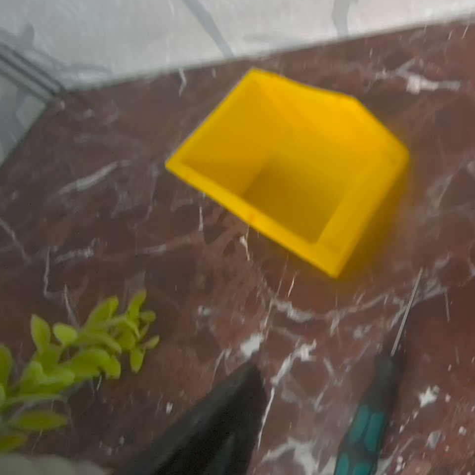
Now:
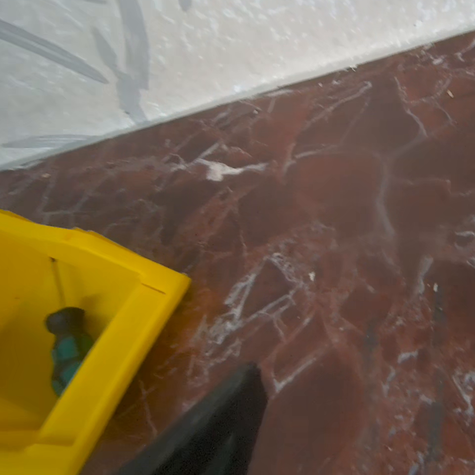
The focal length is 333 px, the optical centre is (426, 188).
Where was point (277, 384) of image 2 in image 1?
[473, 268]
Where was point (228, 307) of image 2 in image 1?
[428, 197]
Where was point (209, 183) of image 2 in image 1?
[408, 93]
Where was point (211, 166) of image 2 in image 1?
[410, 78]
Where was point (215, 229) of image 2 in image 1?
[415, 132]
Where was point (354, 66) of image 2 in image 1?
out of view
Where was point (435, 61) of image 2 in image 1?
out of view
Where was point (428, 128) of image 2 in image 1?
out of view
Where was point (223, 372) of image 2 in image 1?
[426, 247]
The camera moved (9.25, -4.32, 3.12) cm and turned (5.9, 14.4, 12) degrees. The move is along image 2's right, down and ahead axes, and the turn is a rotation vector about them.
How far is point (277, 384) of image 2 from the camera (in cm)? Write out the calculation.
In image 1: (473, 268)
Lens distortion: small, but non-square pixels can throw off triangulation
Depth by eye: about 23.7 cm
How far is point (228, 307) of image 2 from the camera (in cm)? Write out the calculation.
In image 1: (428, 197)
Lens distortion: small, but non-square pixels can throw off triangulation
Depth by eye: about 27.3 cm
